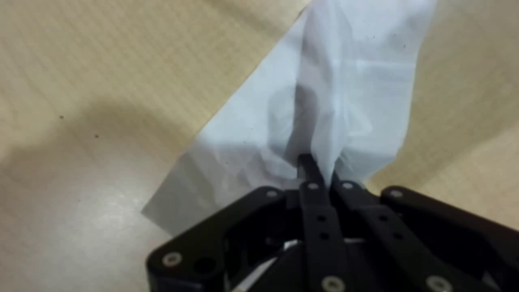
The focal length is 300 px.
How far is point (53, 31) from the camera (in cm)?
15.0
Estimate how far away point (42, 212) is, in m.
0.171
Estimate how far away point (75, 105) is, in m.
0.159
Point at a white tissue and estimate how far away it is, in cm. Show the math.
Position in the image: (319, 102)
Opposite edges: (251, 74), (369, 176)
Size in pixels = √((369 − 251)² + (176 − 74)²) = 156 px
Physical size ≈ 8.7 cm
Depth = focal length × physical size / size in pixels = 300 × 8.7 / 156 = 16.7 cm
